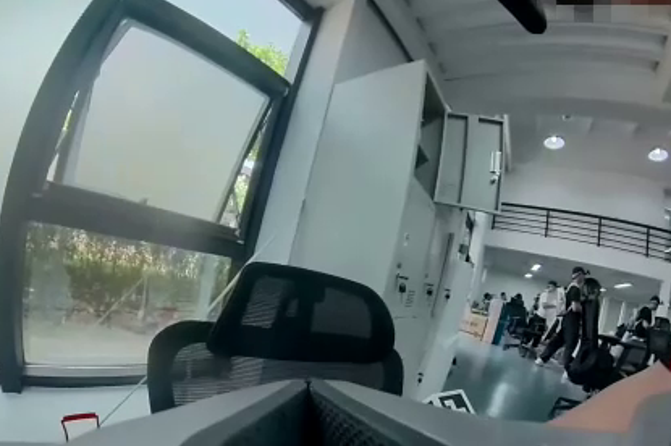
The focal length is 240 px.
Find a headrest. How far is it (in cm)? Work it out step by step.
Position in the image: (283, 312)
Edge pixels: (299, 360), (307, 269)
Span in pixels = sqrt((307 - 299)^2 + (360 - 269)^2) = 91 px
Actual span ≈ 17.6 cm
Distance = focal length * actual span / span in pixels = 240 * 17.6 / 91 = 46.4 cm
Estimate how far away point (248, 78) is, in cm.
105.4
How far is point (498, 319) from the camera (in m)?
4.377
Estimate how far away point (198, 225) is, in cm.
103.0
